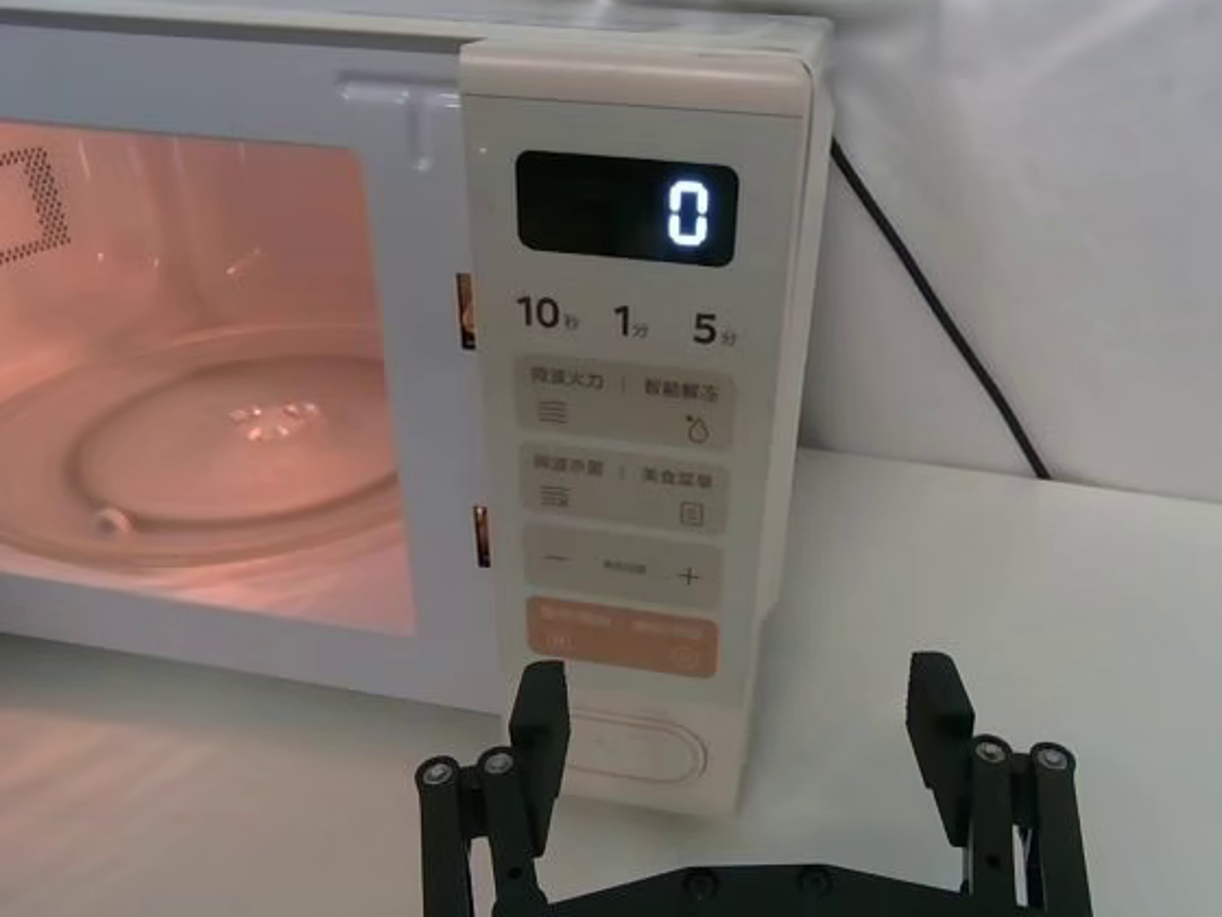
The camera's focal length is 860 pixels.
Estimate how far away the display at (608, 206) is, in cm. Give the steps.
True size ≈ 5.4 cm
Edges: (517, 199), (737, 217)
Size in pixels = √((737 − 517)² + (217 − 199)²) = 221 px
Depth = focal length × true size ÷ size in pixels = 860 × 5.4 ÷ 221 = 21.0 cm
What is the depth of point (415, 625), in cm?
28.3
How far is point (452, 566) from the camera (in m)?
0.267
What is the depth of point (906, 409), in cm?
53.2
